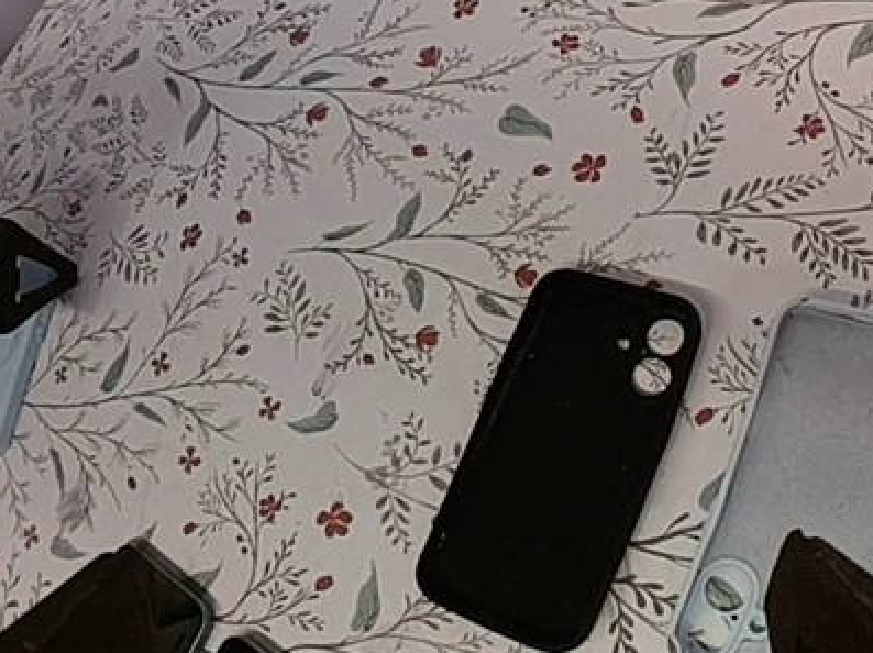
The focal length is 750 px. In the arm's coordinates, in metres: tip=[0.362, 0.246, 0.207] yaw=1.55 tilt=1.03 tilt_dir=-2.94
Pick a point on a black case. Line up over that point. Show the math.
Black case: at (568, 454)
Spot straight below the gripper: (644, 605)
Error right in the image ≈ -0.024 m
Error up in the image ≈ 0.064 m
Image right, in the arm's axes = (cos(yaw), sin(yaw)) = (cos(1.55), sin(1.55)) = (0.021, 1.000)
Image up, in the arm's axes = (-sin(yaw), cos(yaw)) = (-1.000, 0.021)
Move = error right * image right + error up * image up = -0.024 * (0.021, 1.000) + 0.064 * (-1.000, 0.021) = (-0.065, -0.023) m
Target = tip + move = (0.362, 0.246) + (-0.065, -0.023) = (0.297, 0.223) m
Distance to move = sqrt((-0.065)^2 + (-0.023)^2) = 0.069 m
Lined up before moving (within 0.02 m)? 0.069 >= 0.02, so no
